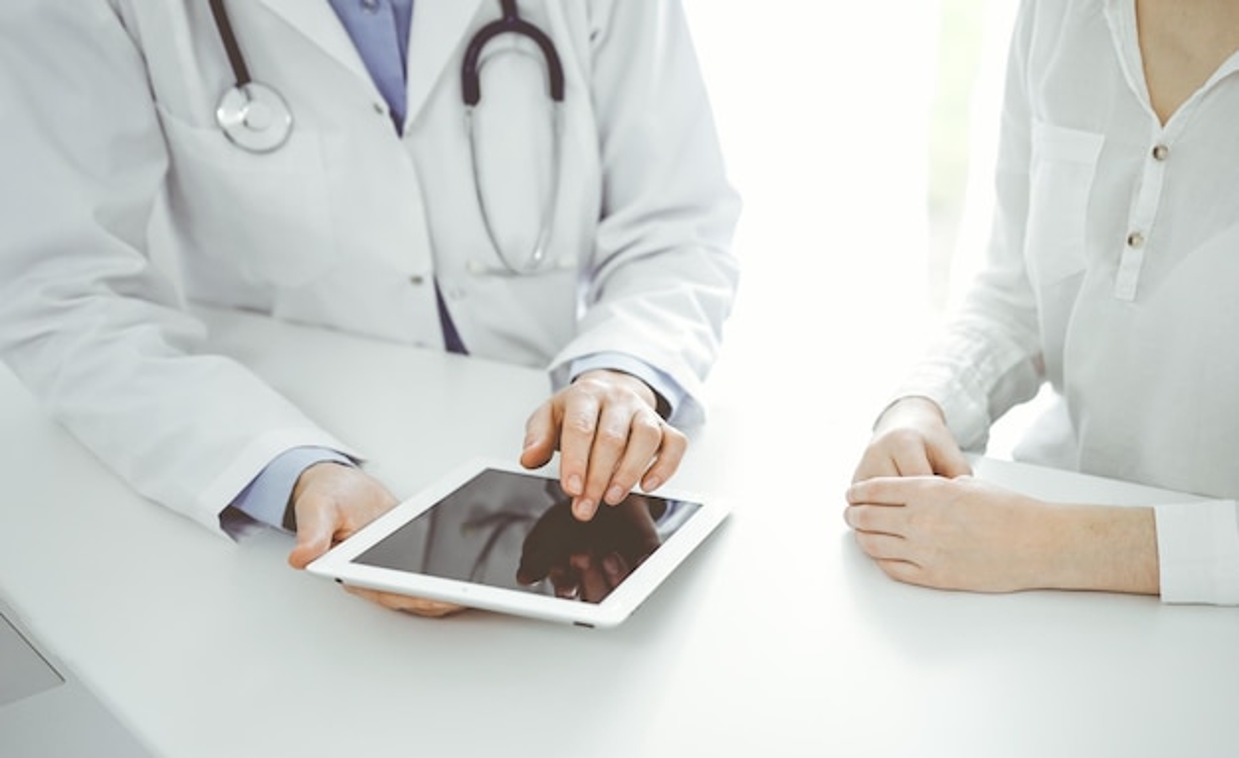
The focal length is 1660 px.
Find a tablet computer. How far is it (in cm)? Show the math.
Pixel: (523, 545)
Edges: (309, 565), (725, 517)
Span in pixels = sqrt((725 - 309)**2 + (565 - 517)**2) = 419 px
Real span ~ 23.5 cm
Distance from the camera = focal length * real span / span in pixels = 1660 * 23.5 / 419 = 93.1 cm
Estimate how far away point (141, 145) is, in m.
1.219
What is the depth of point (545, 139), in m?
1.252
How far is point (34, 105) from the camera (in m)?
1.146
